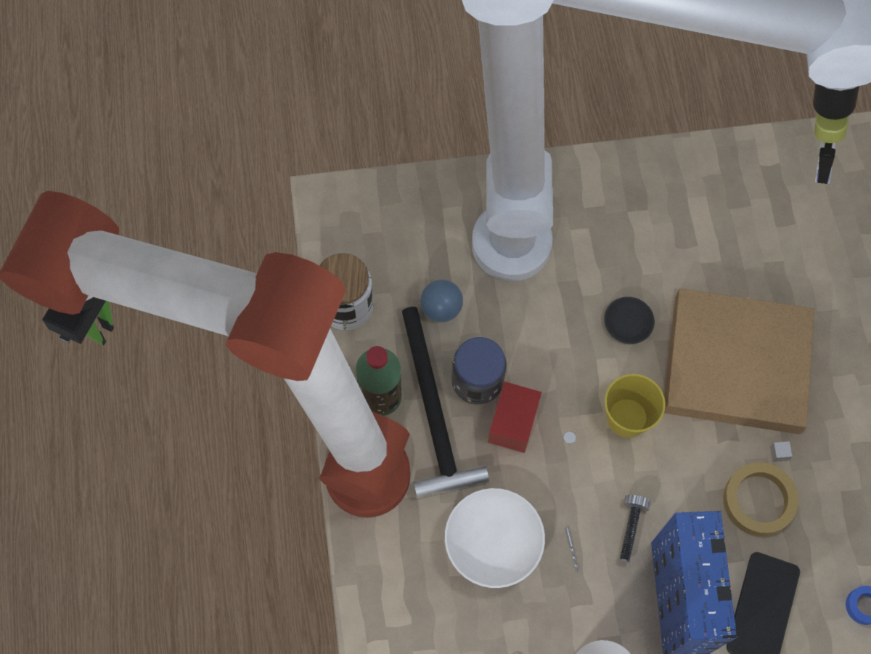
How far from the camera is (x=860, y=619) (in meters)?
1.889

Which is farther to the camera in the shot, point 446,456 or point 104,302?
point 446,456

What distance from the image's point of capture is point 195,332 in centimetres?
294.9

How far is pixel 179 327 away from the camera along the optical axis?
9.689 feet

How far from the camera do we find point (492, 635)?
1895mm

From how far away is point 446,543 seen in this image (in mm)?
1898

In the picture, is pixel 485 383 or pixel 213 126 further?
pixel 213 126

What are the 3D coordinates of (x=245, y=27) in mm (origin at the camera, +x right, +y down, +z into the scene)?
(-466, -734, 3232)

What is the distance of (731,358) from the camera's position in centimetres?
200.6

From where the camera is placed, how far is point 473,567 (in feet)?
6.291

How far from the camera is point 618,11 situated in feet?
4.774

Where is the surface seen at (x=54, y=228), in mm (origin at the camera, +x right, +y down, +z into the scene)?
(-421, -109, 1456)

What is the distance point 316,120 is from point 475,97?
1.273 ft

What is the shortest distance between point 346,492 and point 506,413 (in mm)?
267

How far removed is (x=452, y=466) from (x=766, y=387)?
0.490 m

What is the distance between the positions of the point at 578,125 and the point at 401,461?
4.698 ft

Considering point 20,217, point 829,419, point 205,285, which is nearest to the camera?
point 205,285
